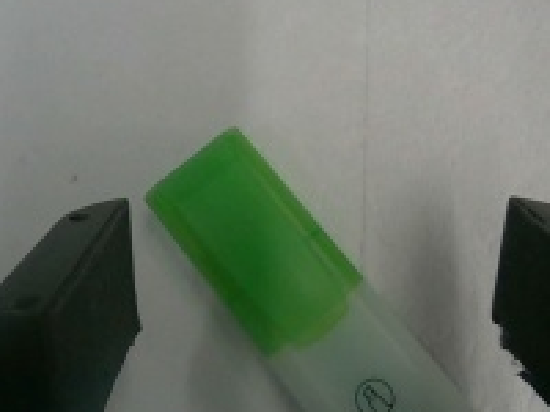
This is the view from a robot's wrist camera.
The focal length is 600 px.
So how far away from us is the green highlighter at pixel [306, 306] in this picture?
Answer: 11.0 cm.
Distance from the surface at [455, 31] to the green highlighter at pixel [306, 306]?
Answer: 7.1 cm.
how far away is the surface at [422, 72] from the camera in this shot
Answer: 13.3 cm.
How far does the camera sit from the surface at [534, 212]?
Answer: 9.0 cm.
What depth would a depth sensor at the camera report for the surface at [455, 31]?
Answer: 13.4 cm.
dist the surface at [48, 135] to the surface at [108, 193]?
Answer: 1.9 cm.
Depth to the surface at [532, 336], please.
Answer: 8.9 cm.
